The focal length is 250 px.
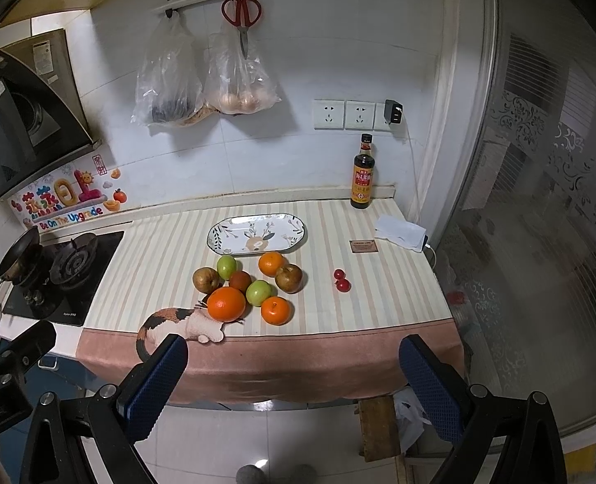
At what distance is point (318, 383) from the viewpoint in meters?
0.482

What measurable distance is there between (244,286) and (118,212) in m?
0.671

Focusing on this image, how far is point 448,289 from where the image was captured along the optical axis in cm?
73.8

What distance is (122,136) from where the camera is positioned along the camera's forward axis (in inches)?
24.30

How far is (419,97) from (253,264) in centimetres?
68.9

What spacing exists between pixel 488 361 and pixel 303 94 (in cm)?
88.8

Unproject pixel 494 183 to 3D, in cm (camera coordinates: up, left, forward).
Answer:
(16.2, -50.1, 50.0)

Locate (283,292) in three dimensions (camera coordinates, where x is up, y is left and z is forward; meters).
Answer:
(-0.119, 0.033, 0.593)

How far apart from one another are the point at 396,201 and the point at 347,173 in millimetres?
212

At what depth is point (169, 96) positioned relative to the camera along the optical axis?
481 mm

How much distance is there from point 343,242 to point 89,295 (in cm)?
79.8

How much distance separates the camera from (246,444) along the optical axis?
0.885 m

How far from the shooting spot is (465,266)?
2.126ft

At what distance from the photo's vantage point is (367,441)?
72.6 cm

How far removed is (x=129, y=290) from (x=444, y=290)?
39.09 inches

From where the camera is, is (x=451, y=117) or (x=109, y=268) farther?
(x=109, y=268)

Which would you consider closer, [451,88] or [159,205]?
[451,88]

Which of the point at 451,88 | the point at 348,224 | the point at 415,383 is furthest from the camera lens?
the point at 348,224

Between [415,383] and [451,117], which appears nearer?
[415,383]

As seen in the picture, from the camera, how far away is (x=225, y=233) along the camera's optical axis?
738 millimetres

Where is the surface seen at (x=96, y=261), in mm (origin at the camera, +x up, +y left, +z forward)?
(-51, 700, 685)

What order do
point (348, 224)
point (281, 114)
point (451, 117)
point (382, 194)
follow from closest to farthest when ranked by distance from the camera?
point (451, 117)
point (281, 114)
point (348, 224)
point (382, 194)

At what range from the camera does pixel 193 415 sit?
0.975 m
